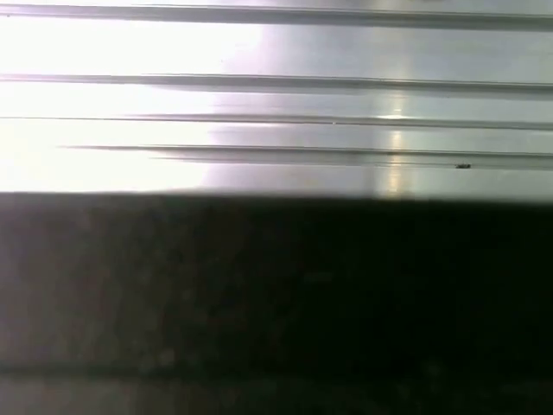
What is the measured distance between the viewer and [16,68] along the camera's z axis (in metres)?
0.191

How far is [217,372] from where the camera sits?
0.129 meters

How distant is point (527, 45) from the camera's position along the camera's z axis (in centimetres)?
19.4

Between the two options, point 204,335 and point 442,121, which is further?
point 442,121

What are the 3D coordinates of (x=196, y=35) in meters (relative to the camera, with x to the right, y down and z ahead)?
(-0.044, -0.099, 0.191)

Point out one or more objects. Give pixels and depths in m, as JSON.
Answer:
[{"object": "slatted table", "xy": [276, 95], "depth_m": 0.195}]

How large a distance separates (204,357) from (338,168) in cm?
11.8

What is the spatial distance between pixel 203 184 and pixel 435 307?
12.8 centimetres

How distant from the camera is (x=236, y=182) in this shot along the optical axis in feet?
0.624

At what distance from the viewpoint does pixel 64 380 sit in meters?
0.160

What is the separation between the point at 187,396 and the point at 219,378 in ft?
0.100

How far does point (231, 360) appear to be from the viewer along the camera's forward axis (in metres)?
0.126

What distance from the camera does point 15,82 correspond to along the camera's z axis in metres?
0.192

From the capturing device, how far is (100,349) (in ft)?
0.526

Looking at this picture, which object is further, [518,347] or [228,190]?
[228,190]

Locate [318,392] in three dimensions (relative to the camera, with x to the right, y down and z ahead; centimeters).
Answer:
(1.6, 6.6, 12.5)

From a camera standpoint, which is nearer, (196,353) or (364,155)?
(196,353)

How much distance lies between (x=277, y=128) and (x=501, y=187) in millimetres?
130
